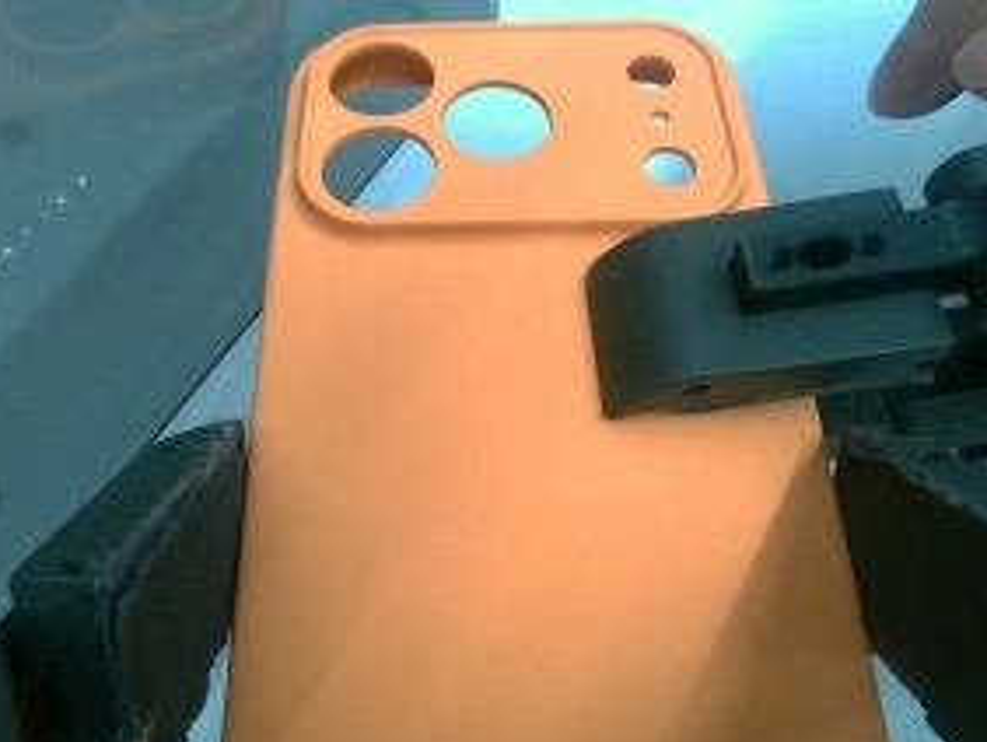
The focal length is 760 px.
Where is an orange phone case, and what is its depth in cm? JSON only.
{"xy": [551, 656], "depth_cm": 7.8}
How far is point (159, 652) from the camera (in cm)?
6.8
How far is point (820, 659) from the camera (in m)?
0.079
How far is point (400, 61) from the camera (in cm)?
11.5
